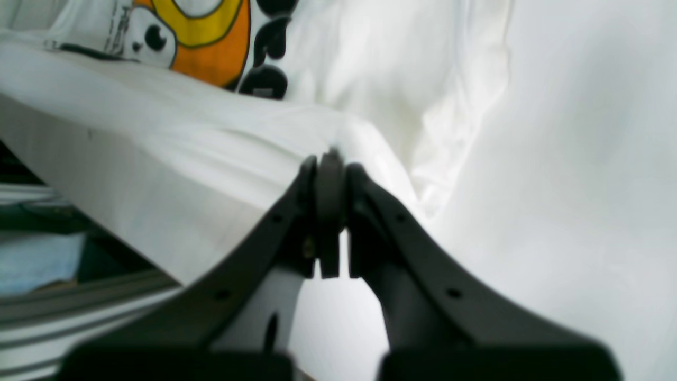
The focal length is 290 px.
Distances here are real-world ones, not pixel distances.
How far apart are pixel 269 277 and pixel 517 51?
20.7 cm

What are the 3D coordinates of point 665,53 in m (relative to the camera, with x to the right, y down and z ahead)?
(0.178, -0.075, 0.154)

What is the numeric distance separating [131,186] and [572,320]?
42.9 cm

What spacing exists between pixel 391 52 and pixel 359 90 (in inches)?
1.44

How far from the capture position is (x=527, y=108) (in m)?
0.181

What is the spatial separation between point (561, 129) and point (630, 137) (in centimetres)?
3.3

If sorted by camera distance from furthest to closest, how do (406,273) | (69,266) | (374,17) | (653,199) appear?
(69,266), (374,17), (653,199), (406,273)

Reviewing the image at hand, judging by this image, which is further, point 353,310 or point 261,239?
point 353,310

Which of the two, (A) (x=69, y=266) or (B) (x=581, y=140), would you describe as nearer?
(B) (x=581, y=140)

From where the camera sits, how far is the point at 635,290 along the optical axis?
6.22 inches

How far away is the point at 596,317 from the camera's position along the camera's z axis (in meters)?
0.165

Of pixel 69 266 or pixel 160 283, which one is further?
pixel 69 266

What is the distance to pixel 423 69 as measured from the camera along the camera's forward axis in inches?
8.28

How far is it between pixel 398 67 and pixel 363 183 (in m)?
0.153

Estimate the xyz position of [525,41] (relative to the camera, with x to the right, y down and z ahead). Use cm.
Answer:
(11.8, -9.5, 18.2)

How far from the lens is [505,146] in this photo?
0.610 ft

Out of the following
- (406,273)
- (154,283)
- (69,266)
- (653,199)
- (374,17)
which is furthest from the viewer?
(69,266)

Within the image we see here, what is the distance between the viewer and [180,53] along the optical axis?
314 mm

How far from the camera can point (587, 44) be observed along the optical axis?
0.168 metres

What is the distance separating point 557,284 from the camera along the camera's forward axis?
0.173m

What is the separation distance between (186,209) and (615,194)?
347mm

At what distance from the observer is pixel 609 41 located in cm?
16.4

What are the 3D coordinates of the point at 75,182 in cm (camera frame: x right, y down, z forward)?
(-36.1, -1.1, 39.3)
